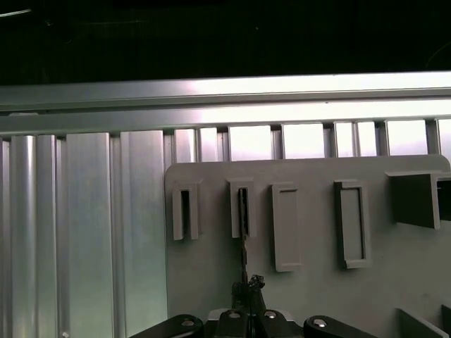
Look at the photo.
<question>Determine the length of the grey plastic holder block near column 351, row 195. Give it in meters. Digits only.</question>
<answer>0.059</answer>
<question>distance camera the grey holder plate
Give it in meters. Digits only.</question>
<answer>0.197</answer>
<question>Tell me how far it is between the grey plastic holder block near column 351, row 195 and the grey holder plate near column 332, row 249. Give it in meters. Digits only.</question>
<answer>0.041</answer>
